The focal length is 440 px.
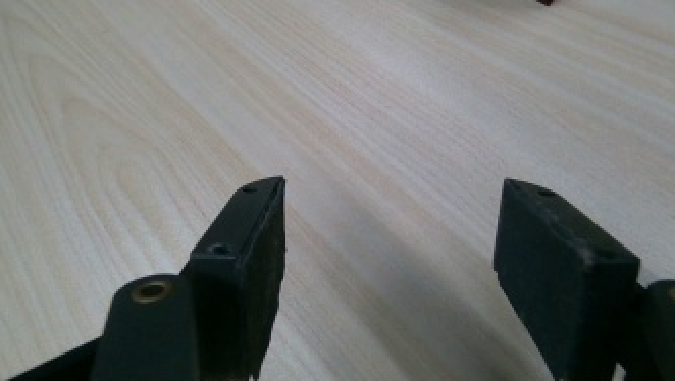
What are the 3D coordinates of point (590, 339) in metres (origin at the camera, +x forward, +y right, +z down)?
(0.068, 0.039, 0.023)

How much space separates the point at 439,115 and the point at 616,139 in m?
0.052

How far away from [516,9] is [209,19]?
0.411 feet

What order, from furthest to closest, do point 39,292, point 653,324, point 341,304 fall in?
point 39,292, point 341,304, point 653,324

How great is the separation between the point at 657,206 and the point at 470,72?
68 mm

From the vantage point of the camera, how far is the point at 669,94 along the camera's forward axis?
5.00 inches

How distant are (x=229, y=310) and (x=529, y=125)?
0.352 feet

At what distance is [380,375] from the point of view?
119mm

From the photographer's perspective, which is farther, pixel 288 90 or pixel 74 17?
pixel 74 17

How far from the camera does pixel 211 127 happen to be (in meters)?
0.167

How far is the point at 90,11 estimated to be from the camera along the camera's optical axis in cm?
21.5

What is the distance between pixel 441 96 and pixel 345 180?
4.3 cm

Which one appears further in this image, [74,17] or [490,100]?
[74,17]

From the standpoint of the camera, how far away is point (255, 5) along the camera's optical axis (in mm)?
187

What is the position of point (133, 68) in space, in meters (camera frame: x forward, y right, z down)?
(0.191, -0.088, -0.053)

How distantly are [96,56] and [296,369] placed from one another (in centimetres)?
16.6

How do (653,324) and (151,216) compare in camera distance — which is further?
(151,216)

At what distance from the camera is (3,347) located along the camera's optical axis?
153mm

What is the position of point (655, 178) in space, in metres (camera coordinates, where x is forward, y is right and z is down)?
(0.119, 0.088, -0.003)

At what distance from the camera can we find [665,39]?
13.4cm

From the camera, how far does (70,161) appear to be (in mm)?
179

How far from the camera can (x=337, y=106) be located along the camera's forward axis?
0.512ft

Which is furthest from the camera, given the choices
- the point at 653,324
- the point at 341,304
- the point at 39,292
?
the point at 39,292
